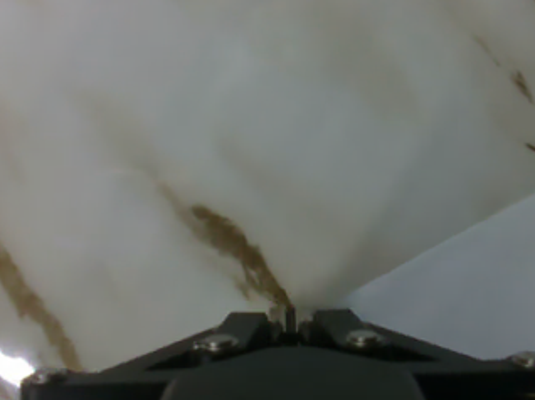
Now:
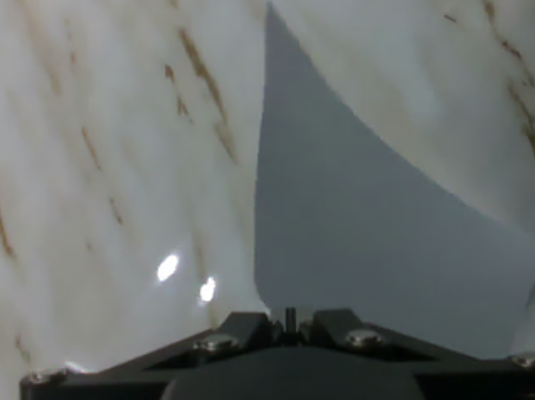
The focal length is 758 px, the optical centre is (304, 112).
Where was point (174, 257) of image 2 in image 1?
out of view
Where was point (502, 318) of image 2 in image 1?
out of view
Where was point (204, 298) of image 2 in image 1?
out of view
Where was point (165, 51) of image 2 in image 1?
out of view
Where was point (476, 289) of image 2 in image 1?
out of view
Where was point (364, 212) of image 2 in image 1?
out of view
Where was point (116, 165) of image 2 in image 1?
out of view
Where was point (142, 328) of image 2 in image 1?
out of view
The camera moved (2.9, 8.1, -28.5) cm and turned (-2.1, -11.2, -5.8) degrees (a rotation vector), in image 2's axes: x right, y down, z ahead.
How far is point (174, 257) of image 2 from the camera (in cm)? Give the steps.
Match in image 1: out of view, so can't triangulate
Depth ≈ 58.9 cm
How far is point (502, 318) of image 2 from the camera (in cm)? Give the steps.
Match in image 1: out of view, so can't triangulate
Depth ≈ 55.2 cm
